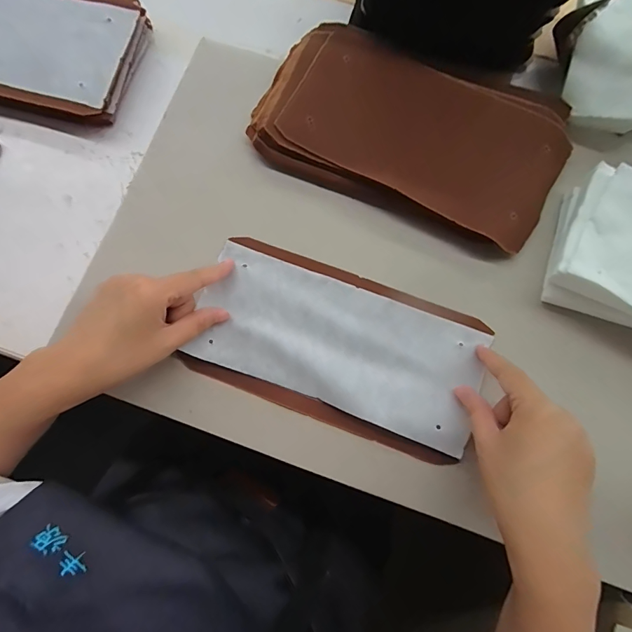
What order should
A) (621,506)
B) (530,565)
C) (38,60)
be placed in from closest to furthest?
(530,565) < (621,506) < (38,60)

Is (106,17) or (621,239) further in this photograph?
(106,17)

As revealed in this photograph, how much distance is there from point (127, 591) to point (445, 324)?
306 millimetres

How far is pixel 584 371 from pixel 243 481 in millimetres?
347

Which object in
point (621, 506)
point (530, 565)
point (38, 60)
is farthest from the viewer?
point (38, 60)

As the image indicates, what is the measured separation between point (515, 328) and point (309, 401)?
197 mm

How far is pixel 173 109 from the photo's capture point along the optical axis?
15.38 inches

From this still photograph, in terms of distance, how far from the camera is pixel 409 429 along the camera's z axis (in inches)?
12.48

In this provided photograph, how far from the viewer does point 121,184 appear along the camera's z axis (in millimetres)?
378

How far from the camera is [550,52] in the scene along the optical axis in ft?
1.30

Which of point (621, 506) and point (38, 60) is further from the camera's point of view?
point (38, 60)

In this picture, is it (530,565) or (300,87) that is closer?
(530,565)

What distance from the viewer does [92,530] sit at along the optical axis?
275 millimetres

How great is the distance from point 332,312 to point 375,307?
3.9cm

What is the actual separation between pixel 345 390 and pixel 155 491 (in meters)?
0.22

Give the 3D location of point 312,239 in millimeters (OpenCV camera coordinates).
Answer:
(-4, -78, 397)

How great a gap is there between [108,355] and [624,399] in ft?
1.35

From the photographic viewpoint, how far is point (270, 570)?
35.3cm

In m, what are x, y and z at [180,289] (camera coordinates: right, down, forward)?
(-0.106, -0.021, 0.305)

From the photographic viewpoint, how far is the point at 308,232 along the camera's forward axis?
396 millimetres

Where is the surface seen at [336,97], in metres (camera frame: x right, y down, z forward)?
(0.019, -0.202, 0.363)

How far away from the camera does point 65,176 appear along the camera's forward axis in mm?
384

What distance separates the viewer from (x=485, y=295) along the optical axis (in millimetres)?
363
